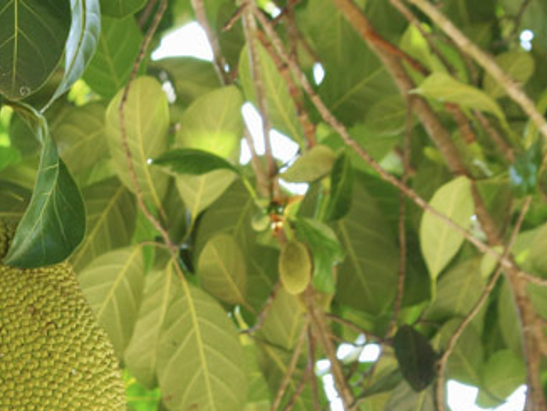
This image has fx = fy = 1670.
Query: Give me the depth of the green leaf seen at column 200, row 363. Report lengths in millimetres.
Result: About 1818 mm.
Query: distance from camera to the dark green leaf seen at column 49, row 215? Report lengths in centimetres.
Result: About 139.8 cm.
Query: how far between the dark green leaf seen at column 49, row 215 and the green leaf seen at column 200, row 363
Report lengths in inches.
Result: About 18.5 in.
